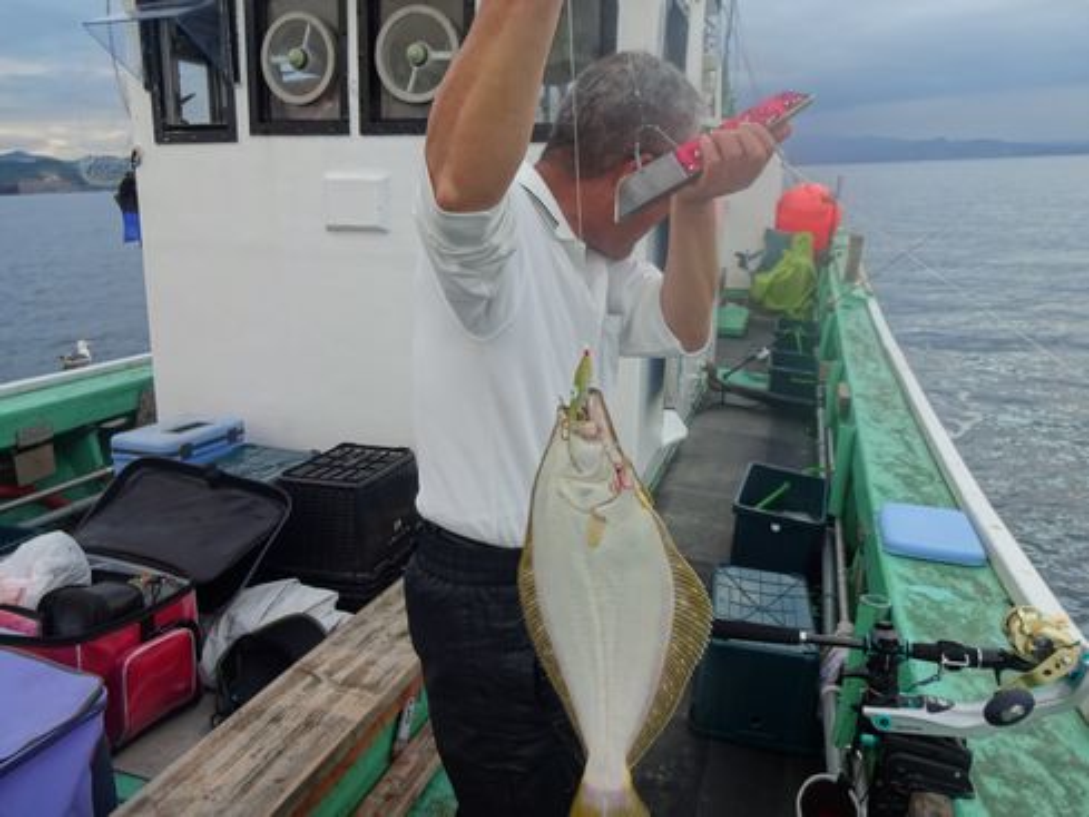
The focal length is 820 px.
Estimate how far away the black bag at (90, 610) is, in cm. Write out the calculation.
Opposite edges: (37, 616), (143, 601)
Actual size ≈ 37.0 cm
Size in pixels = √((143 − 37)² + (616 − 601)²) = 107 px
Depth = focal length × actual size ÷ size in pixels = 820 × 37.0 ÷ 107 = 283.6 cm
